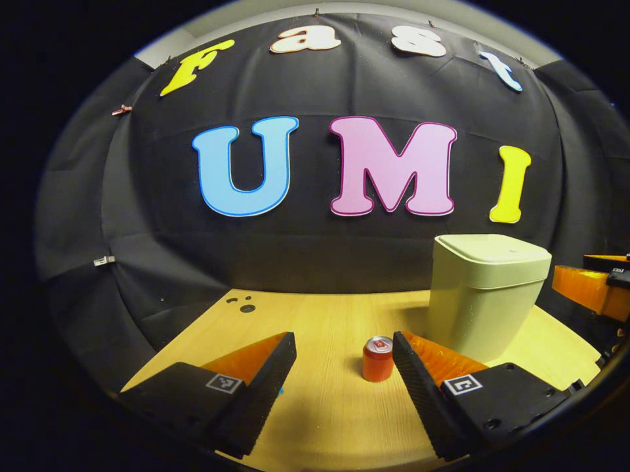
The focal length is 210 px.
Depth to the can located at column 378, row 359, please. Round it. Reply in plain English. It's 29 cm away.
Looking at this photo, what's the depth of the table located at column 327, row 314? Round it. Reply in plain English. I'd estimate 58 cm.
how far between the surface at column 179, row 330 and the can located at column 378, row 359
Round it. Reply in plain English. About 79 cm.
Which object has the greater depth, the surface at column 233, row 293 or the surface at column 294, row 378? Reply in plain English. The surface at column 233, row 293, by depth.
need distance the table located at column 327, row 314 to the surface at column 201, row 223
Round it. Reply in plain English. It comes to 52 cm.
